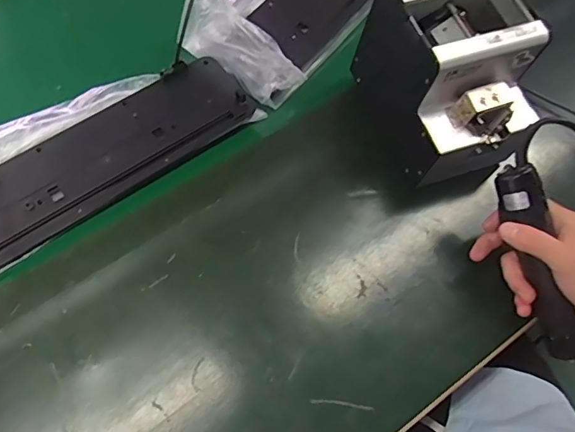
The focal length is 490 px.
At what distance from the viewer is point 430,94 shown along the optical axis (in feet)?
1.67

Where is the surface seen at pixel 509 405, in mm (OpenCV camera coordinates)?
(272, 233, 613)

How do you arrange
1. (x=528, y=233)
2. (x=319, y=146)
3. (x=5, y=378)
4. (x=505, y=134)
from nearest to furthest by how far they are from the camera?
(x=5, y=378), (x=528, y=233), (x=505, y=134), (x=319, y=146)

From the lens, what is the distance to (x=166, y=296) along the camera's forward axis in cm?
48.8

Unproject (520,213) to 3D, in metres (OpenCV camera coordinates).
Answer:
(0.224, -0.002, 0.491)

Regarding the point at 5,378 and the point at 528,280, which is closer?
the point at 5,378

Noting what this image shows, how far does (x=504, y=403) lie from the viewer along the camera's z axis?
24.28 inches

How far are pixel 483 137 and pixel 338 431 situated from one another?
329mm

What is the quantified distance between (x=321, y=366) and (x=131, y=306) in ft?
0.66

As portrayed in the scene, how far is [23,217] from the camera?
494mm

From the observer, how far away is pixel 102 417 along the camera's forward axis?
43.2 centimetres

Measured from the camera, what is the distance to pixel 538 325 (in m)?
0.51

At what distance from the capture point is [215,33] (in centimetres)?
56.9

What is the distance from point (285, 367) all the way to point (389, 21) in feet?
1.20

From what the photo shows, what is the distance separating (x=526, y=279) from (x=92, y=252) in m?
0.44

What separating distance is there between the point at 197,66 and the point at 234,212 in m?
0.20

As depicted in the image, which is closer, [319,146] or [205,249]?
[205,249]

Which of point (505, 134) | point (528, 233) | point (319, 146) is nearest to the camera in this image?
point (528, 233)

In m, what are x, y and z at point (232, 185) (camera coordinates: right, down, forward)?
(-0.062, -0.034, 0.545)

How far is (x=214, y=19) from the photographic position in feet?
1.88

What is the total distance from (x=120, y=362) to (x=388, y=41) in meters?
0.43

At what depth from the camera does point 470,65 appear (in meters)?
0.49

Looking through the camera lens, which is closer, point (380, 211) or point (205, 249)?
point (205, 249)
